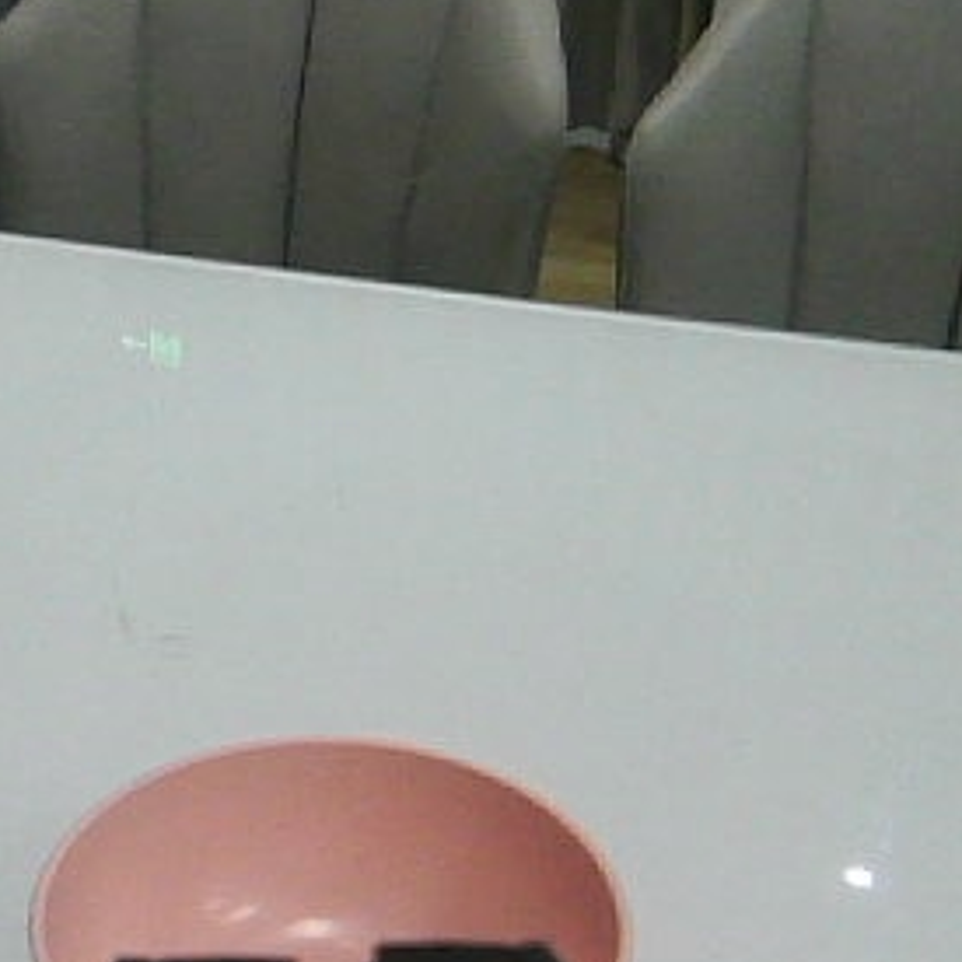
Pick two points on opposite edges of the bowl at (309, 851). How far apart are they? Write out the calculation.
True size ≈ 13.3 cm
Edges: (33, 904), (620, 904)
Size in the image = 620 - 33 = 587 px
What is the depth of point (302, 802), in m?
0.443
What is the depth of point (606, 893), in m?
0.395
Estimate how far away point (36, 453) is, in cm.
73.9
